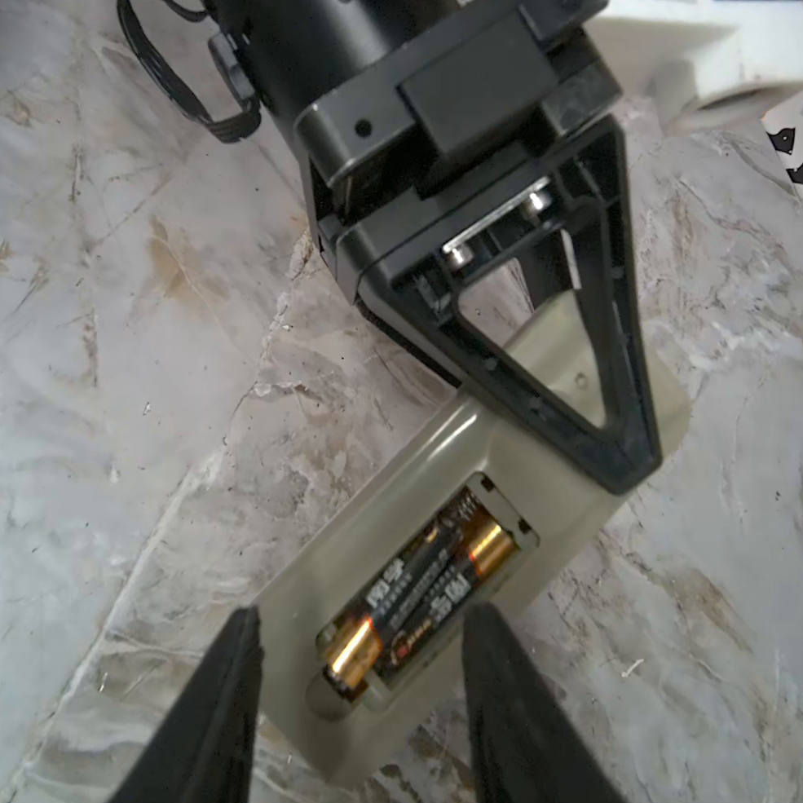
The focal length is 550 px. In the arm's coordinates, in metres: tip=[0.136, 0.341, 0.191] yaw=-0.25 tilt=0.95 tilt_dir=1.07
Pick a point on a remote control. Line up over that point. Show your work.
Remote control: at (441, 447)
Where the gripper would land: (297, 625)
Gap right in the picture ≈ 0.030 m
Gap up in the picture ≈ 0.037 m
Picture right, in the arm's axes = (cos(yaw), sin(yaw)) = (cos(-0.25), sin(-0.25)) = (0.969, -0.247)
Picture up, in the arm's axes = (-sin(yaw), cos(yaw)) = (0.247, 0.969)
Move = gap right × picture right + gap up × picture up = 0.030 × (0.969, -0.247) + 0.037 × (0.247, 0.969) = (0.038, 0.028) m
Goal = tip + move = (0.136, 0.341) + (0.038, 0.028) = (0.174, 0.369) m
Distance to move = √(0.038² + 0.028²) = 0.047 m
Already lined up (within 0.02 m)? 0.047 ≥ 0.02, so no
